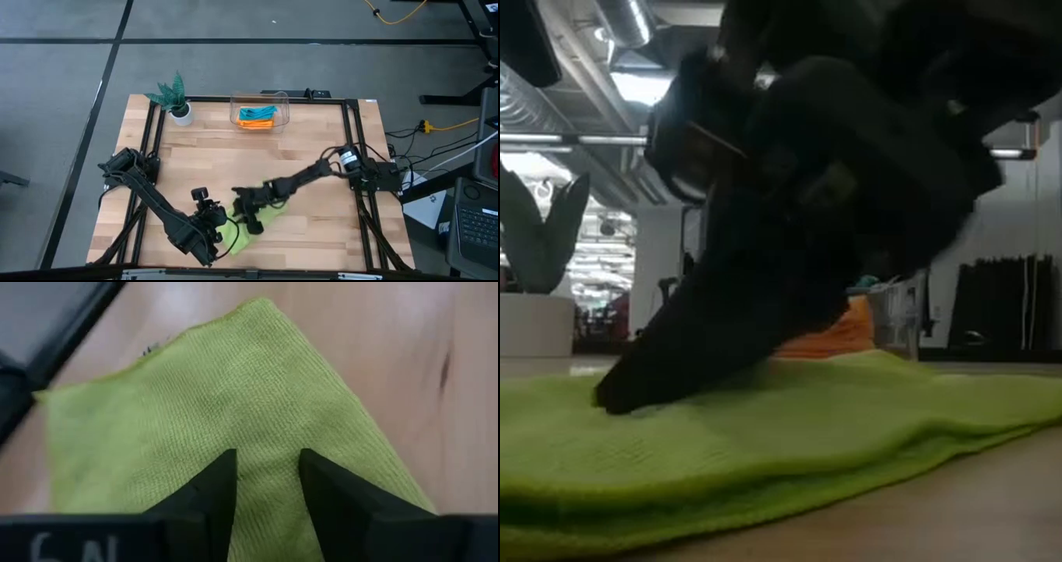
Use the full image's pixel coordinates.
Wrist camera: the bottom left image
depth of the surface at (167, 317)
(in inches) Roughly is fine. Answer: 7 inches
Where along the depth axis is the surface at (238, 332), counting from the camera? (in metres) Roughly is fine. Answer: 0.16 metres
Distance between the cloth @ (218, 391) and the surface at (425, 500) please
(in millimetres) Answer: 111 millimetres
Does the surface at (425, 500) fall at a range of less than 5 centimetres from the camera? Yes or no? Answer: No
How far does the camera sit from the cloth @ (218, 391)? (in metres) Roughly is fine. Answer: 0.15 metres
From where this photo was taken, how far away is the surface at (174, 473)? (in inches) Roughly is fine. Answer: 5 inches
